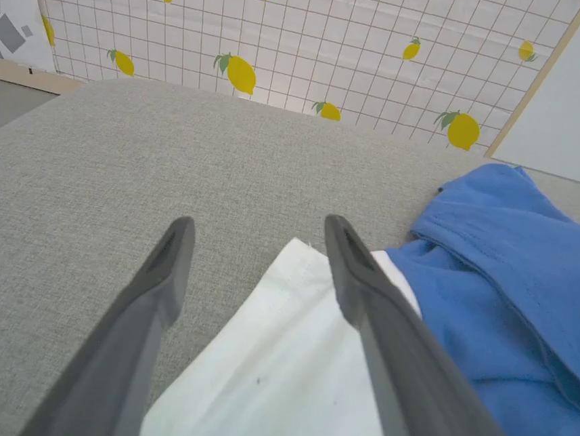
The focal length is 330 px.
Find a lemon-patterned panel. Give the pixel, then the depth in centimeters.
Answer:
(289, 32), 74.4 centimeters

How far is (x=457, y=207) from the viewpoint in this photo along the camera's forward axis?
230mm

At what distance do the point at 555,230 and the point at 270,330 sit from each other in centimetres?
17.6

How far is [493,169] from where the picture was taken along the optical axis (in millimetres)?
272

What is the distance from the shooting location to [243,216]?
22.0 cm

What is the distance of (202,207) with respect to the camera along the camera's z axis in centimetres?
21.7

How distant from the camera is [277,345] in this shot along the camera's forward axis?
156 mm

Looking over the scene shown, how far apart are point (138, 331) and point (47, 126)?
0.950 ft

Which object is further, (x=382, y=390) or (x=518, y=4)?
(x=518, y=4)

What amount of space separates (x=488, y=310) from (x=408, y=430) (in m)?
0.14

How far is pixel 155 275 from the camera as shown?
0.256 feet

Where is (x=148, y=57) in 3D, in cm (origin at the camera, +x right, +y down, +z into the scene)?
(-37.3, -42.7, 80.8)

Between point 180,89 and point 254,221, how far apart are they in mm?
238

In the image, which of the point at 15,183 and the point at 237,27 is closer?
the point at 15,183

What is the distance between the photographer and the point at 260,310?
167 millimetres

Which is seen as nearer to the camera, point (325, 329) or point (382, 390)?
point (382, 390)

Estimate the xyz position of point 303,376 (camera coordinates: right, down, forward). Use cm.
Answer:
(0.6, 6.9, 14.8)

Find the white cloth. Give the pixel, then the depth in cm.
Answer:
[275, 379], 14.5 cm

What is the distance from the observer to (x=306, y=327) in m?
0.16
